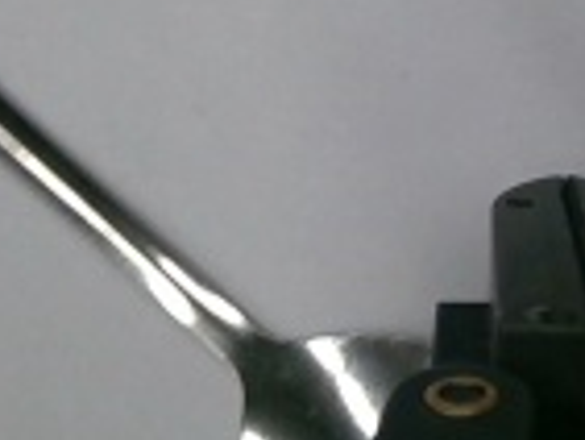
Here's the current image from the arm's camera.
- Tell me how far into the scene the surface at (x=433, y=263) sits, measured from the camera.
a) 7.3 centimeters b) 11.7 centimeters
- b
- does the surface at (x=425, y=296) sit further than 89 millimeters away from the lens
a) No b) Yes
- b
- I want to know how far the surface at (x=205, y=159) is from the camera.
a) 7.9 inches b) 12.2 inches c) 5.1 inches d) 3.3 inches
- c
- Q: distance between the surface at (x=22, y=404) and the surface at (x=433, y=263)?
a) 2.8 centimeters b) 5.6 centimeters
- b
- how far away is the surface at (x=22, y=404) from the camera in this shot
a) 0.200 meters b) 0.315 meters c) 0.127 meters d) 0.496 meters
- c
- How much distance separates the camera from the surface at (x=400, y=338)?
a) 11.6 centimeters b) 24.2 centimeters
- a
